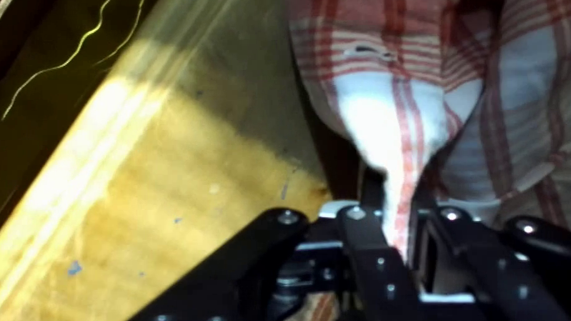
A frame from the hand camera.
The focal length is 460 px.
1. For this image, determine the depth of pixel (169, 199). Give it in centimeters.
16.7 cm.
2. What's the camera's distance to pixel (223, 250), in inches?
It's 4.4 in away.
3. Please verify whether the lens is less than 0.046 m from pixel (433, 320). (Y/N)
N
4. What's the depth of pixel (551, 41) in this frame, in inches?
The depth is 6.1 in.
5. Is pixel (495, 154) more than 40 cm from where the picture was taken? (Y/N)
N
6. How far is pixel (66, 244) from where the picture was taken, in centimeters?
Roughly 15.9 cm.
